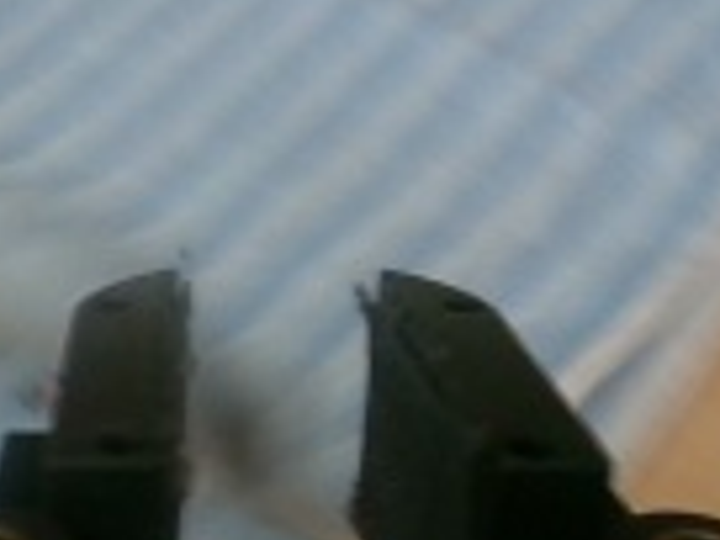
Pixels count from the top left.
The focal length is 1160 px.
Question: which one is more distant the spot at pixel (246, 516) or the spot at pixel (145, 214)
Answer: the spot at pixel (145, 214)

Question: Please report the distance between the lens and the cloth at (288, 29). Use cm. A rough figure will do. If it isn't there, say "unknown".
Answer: 29 cm

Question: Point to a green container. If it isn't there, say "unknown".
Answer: unknown

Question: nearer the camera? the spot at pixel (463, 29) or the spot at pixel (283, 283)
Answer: the spot at pixel (283, 283)

